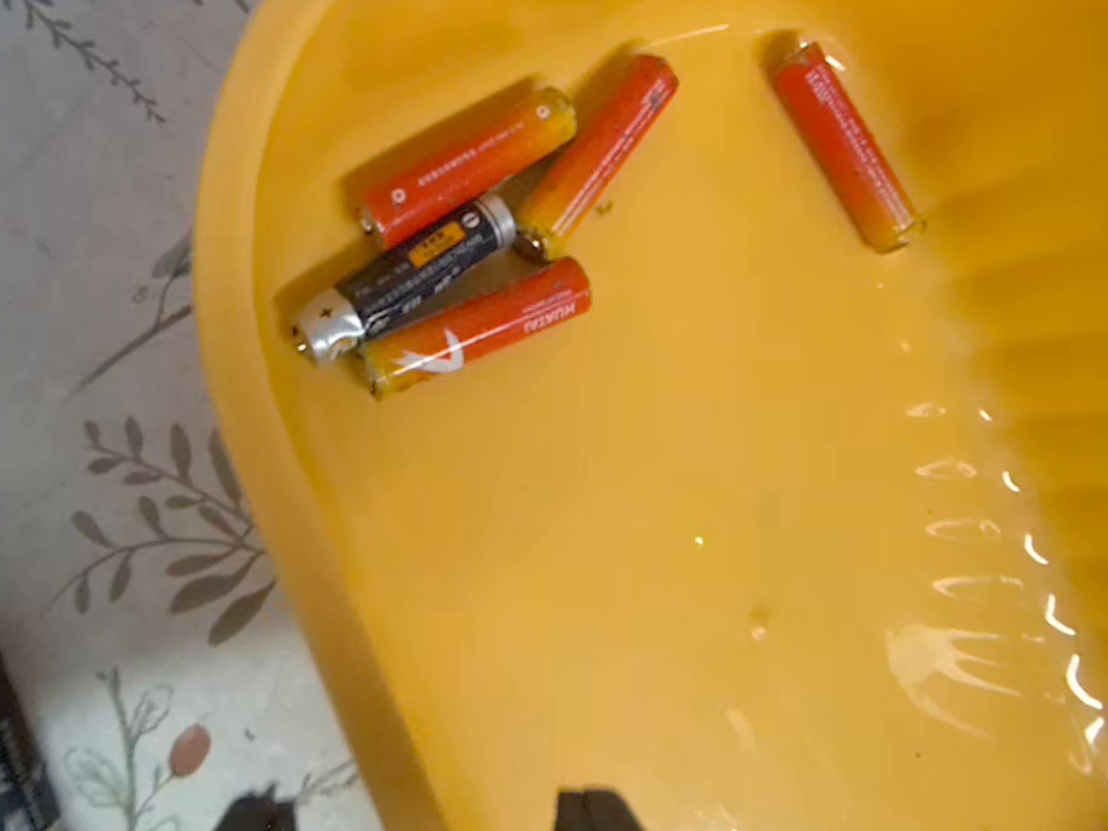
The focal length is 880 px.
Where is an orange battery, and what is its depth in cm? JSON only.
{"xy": [572, 184], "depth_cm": 16.1}
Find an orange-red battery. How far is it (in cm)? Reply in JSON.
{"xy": [434, 347], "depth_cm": 14.9}
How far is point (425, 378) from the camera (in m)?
0.151
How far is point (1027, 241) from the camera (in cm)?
16.8
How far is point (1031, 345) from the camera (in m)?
0.174
